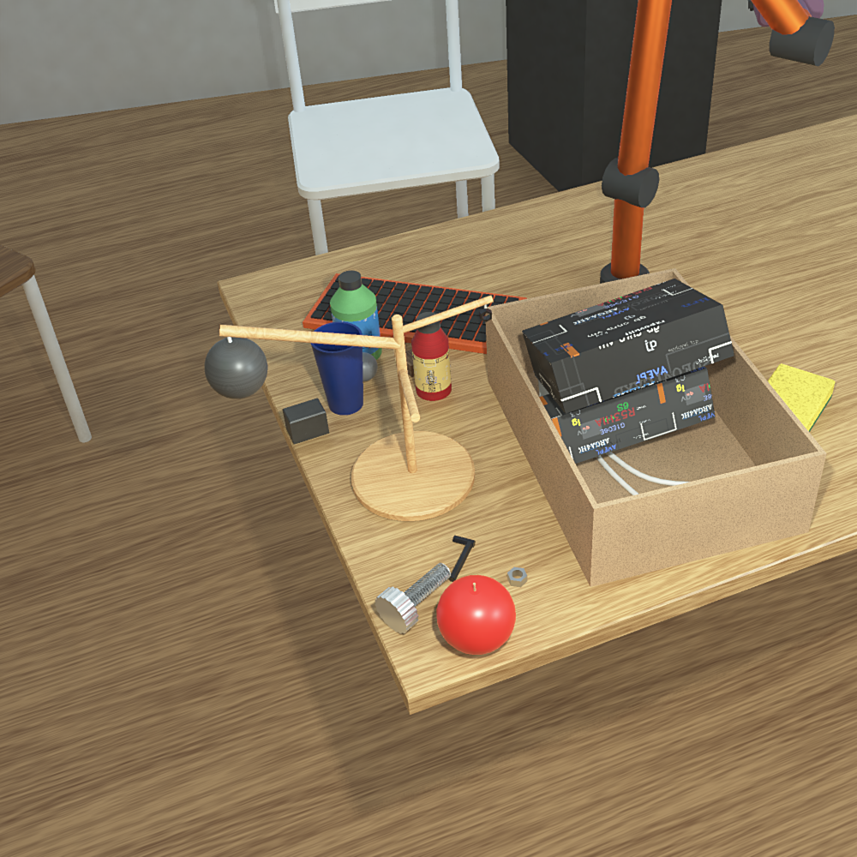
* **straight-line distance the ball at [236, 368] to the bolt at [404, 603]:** 0.30 m.
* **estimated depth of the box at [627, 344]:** 1.19 m.
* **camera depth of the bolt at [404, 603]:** 1.14 m.
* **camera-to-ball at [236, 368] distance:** 1.16 m.
